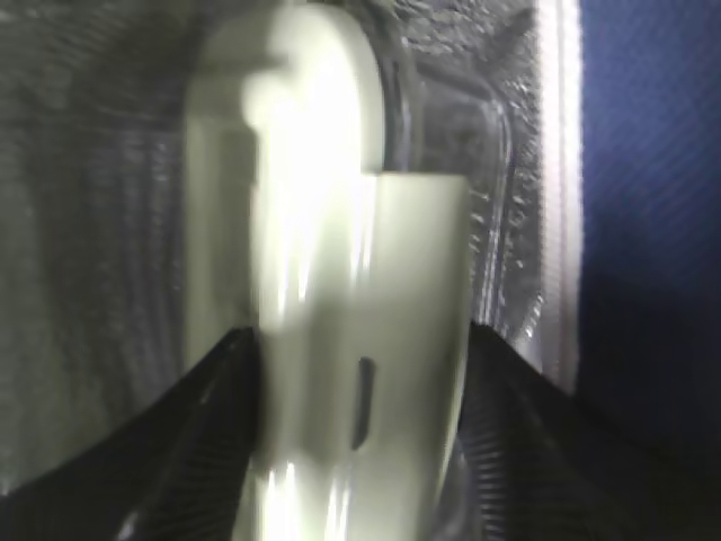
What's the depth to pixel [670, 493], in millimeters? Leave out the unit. 63
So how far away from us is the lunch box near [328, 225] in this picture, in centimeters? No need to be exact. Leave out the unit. 10
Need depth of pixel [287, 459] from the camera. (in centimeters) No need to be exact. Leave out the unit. 10
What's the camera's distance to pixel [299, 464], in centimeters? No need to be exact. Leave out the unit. 10
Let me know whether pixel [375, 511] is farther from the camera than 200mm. No.
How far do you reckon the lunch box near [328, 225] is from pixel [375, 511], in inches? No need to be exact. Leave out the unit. 2
